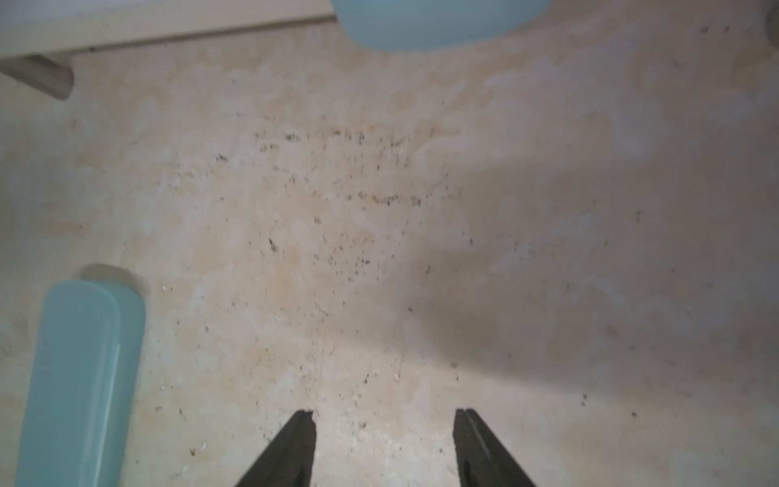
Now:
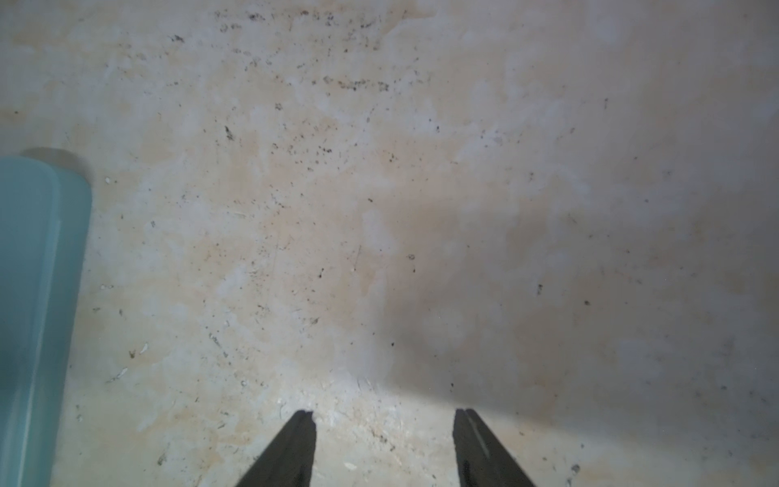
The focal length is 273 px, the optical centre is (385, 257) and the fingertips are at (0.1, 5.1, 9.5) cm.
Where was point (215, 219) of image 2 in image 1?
[264, 325]
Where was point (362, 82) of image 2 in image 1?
[395, 198]
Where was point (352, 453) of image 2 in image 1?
out of view
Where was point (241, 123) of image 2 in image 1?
[283, 235]
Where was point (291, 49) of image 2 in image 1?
[326, 166]
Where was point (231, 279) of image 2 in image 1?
[281, 383]
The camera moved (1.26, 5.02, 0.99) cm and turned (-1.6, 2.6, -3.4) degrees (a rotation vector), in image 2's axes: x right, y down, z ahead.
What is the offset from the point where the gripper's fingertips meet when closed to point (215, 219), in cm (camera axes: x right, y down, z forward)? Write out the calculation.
Match in image 1: (264, 325)
Lens distortion: small, but non-square pixels can throw off triangulation
Estimated depth ≈ 15.6 cm
Right of the camera = (x - centre x) · depth / focal length = (215 - 385) · 15.6 / 273 = -9.7 cm
Down from the camera = (y - centre y) · depth / focal length = (219 - 257) · 15.6 / 273 = -2.2 cm
From the fingertips = (right, down, depth) - fingertips = (-9.7, -2.2, 15.6) - (0.1, 5.1, 9.5) = (-9.8, -7.3, 6.1) cm
Between the fingers? no
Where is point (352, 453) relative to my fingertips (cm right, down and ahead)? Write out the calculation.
Match in image 1: out of view, so can't triangulate
Estimated depth ≈ 13.6 cm
Right of the camera ≈ -1.6 cm
Down from the camera ≈ 9.1 cm
From the fingertips = (right, down, depth) - fingertips = (-1.6, 9.1, 13.6) - (0.1, 5.1, 9.5) = (-1.7, 4.0, 4.1) cm
Between the fingers? no
